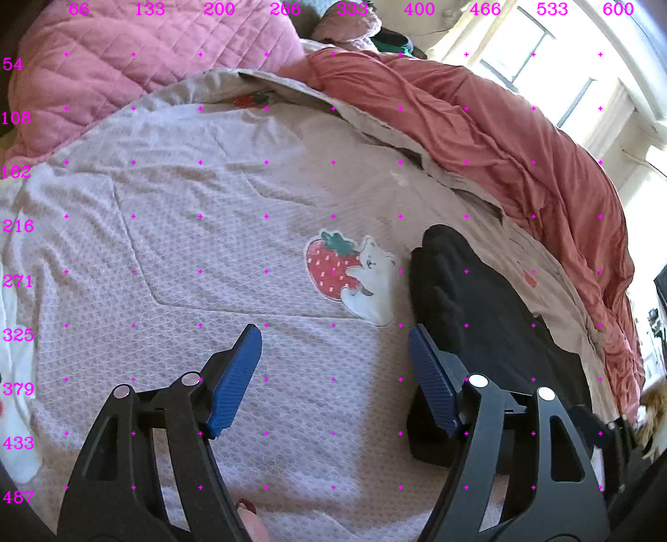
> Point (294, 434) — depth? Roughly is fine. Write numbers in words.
one hundred nine millimetres
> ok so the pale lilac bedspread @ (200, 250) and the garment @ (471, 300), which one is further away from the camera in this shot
the garment
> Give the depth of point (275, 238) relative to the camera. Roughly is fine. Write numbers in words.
one hundred ninety-five millimetres
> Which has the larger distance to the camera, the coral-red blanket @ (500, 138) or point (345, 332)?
the coral-red blanket @ (500, 138)
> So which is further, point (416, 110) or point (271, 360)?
point (416, 110)
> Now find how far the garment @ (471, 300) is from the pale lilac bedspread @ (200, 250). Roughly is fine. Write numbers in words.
two hundred nineteen millimetres
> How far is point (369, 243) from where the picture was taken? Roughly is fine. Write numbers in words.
two hundred forty millimetres
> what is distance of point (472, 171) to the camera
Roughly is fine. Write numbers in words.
four hundred seventy-nine millimetres
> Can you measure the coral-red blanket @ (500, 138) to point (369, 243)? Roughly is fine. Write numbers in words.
five hundred six millimetres
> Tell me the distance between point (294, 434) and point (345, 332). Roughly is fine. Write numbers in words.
seventy-eight millimetres
